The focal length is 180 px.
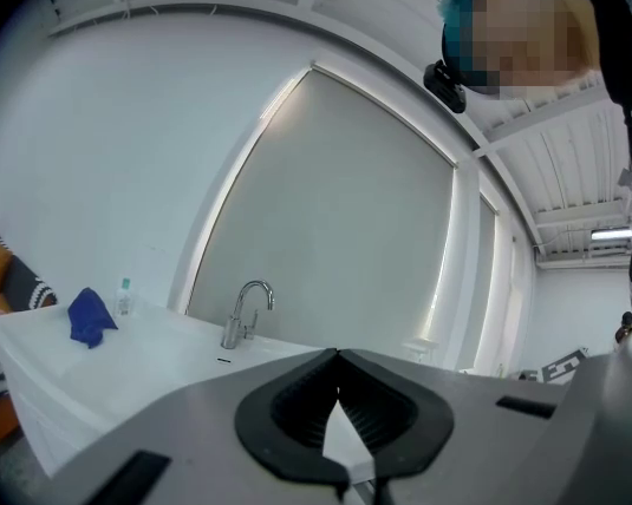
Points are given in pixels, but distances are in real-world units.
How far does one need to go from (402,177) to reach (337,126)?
58.6cm

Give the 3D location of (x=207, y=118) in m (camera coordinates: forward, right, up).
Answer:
(0.661, -0.510, 0.616)

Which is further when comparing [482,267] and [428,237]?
[482,267]

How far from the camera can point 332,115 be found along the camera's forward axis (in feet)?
3.456

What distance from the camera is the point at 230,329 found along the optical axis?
54.2 cm

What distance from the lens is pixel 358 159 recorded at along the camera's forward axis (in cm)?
107.3

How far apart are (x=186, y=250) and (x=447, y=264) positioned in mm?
1705

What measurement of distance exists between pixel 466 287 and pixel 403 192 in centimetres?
89.8

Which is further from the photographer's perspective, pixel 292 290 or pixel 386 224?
pixel 386 224

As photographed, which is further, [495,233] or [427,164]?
[495,233]

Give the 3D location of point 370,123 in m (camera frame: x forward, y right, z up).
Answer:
(1.145, 0.382, 0.981)

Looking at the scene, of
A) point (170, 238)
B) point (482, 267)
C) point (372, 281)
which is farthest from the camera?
point (482, 267)

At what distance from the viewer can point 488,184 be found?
1.446 meters

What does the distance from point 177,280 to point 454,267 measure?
175.1 centimetres

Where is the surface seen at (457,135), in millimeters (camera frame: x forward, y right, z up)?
(1266, 1351, 1198)

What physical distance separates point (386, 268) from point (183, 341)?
1.081 m

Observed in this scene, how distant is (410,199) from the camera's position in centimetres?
118.7

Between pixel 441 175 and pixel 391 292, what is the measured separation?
1.233 m

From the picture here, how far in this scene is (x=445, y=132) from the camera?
120.7 centimetres

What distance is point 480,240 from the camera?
1488mm

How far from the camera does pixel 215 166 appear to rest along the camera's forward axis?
0.657 metres

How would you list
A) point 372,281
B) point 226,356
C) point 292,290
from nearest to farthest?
1. point 226,356
2. point 292,290
3. point 372,281

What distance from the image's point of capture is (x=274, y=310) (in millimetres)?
843
